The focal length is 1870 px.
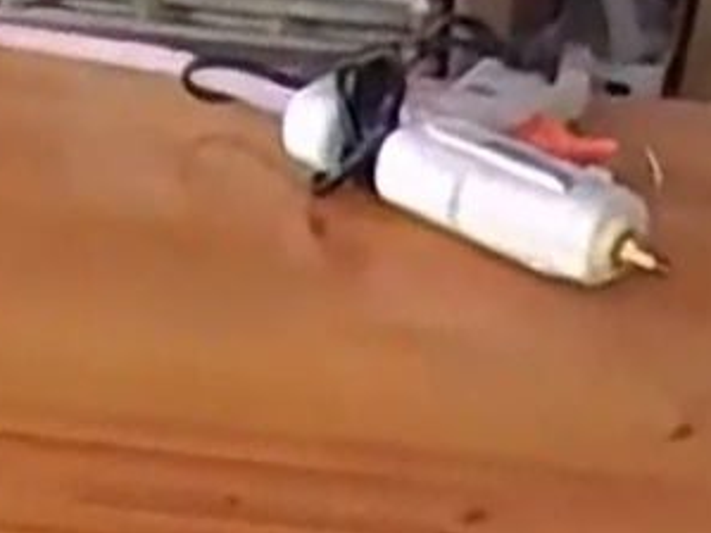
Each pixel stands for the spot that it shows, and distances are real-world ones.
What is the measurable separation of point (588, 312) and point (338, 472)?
0.516ft

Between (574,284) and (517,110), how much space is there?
14.2cm

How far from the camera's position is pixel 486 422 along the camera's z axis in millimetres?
628

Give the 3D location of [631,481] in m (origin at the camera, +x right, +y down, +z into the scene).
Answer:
(0.089, 0.070, 0.609)

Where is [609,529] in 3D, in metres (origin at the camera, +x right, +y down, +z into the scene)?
(0.079, 0.082, 0.586)

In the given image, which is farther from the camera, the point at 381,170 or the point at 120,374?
the point at 381,170

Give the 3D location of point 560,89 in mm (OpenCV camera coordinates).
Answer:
(93, -81, 853)

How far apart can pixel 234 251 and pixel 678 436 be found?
0.234 m

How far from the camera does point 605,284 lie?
717 mm

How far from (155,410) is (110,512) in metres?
0.056

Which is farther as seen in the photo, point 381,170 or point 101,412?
point 381,170

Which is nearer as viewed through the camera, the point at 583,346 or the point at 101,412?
the point at 101,412

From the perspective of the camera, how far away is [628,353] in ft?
2.256

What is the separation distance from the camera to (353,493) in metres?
0.585

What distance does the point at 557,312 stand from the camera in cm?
71.2

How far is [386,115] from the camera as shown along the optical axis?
77.4cm

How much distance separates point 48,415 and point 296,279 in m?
0.169

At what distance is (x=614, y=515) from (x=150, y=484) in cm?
14.7

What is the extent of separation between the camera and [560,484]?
1.997ft

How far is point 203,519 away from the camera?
57.5 cm

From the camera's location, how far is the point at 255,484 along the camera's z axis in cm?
59.1
